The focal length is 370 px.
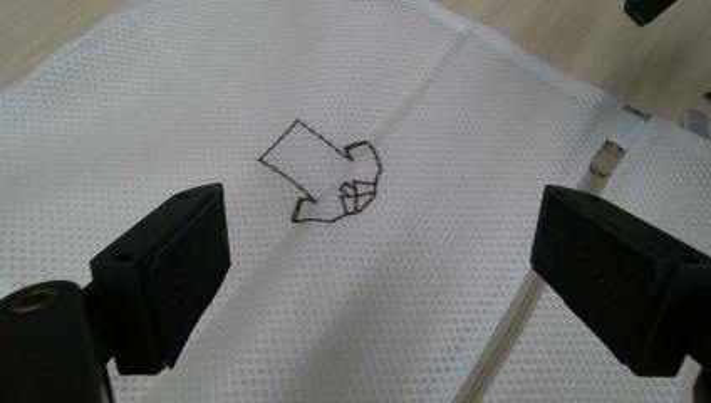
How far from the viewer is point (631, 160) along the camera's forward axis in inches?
8.48

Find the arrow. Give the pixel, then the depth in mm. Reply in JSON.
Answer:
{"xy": [324, 180], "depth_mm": 202}

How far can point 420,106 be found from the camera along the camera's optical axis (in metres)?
0.223

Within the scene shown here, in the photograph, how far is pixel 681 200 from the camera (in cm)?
20.7

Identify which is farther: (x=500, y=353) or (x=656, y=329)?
(x=500, y=353)

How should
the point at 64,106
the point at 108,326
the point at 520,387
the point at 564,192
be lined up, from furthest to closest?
1. the point at 64,106
2. the point at 520,387
3. the point at 564,192
4. the point at 108,326

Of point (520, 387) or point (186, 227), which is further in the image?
point (520, 387)

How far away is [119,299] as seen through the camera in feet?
0.213

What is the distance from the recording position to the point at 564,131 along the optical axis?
22.2cm

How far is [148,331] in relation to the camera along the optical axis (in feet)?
0.218

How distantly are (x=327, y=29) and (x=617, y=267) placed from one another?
0.226m

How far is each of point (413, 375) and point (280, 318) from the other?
6.8 centimetres

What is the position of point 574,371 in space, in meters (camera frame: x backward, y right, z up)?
(-0.171, 0.104, -0.081)

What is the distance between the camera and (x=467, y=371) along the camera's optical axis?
0.169 meters

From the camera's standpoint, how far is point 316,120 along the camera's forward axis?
0.711 feet

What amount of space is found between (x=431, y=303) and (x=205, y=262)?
125 mm

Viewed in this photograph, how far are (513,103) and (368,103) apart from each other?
0.092 metres

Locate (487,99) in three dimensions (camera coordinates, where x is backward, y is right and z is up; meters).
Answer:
(-0.227, 0.082, 0.064)
